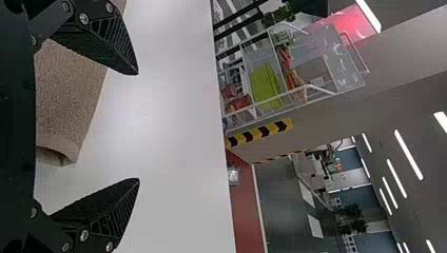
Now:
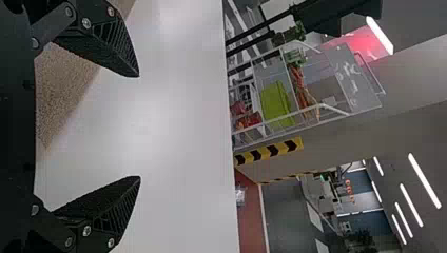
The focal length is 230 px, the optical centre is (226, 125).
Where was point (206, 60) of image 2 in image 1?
[195, 47]
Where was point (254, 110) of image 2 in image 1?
[244, 92]
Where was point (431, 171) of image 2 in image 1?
[415, 145]
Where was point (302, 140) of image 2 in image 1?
[291, 120]
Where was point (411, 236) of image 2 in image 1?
[396, 207]
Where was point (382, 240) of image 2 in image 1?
[370, 213]
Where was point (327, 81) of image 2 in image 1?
[314, 62]
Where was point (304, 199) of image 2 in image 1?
[296, 178]
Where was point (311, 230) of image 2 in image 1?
[303, 205]
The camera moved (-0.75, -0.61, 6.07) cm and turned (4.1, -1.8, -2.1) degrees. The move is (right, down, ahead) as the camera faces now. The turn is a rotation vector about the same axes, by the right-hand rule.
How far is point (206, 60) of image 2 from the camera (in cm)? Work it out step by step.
Match in image 1: (195, 47)
Lens distortion: small
With the camera's turn undone = (195, 47) rotated by (-4.1, 1.8, 2.1) degrees = (205, 64)
Disparity in y = 64 - 60 = 4 px, too small to triangulate
Depth by eye: about 65.7 cm
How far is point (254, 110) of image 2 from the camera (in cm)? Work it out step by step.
Match in image 1: (244, 92)
Lens distortion: small
With the camera's turn undone = (244, 92) rotated by (-4.1, 1.8, 2.1) degrees = (252, 109)
Disparity in x = 252 - 254 = -2 px, too small to triangulate
Depth by eye: about 209.5 cm
